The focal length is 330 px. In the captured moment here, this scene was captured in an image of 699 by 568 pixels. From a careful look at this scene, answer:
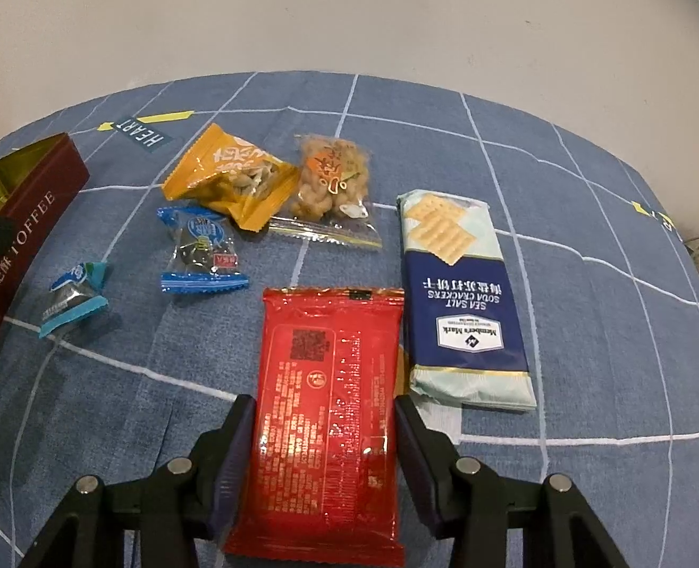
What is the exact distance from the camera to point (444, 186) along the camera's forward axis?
211mm

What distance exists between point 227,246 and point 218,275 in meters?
0.016

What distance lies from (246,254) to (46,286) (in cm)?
14.1

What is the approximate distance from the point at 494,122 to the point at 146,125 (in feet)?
1.179

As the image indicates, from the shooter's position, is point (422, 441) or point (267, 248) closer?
point (422, 441)

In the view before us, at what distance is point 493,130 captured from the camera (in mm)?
281

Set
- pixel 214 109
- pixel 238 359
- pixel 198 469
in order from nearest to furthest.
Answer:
1. pixel 198 469
2. pixel 238 359
3. pixel 214 109

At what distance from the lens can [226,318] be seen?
14.0 cm

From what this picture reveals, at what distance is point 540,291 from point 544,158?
7.25 inches

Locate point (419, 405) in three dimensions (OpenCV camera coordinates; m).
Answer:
(0.029, 0.048, 0.123)

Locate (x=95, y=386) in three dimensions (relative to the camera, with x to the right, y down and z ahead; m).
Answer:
(-0.118, 0.045, 0.112)

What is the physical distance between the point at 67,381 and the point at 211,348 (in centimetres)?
8.3

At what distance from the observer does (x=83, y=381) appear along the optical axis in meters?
0.113

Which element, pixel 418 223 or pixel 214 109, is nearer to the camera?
pixel 418 223

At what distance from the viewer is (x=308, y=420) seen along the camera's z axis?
104 millimetres

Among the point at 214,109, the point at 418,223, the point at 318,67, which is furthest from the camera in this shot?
the point at 318,67

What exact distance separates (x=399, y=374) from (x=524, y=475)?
0.240ft

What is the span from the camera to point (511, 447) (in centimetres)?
11.4

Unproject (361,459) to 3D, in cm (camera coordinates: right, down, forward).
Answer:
(0.5, 5.8, 9.8)

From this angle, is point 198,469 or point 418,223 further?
point 418,223

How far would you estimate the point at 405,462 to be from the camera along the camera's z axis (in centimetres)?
9.0

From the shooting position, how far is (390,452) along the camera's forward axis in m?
0.100

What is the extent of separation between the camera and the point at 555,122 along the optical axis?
326mm
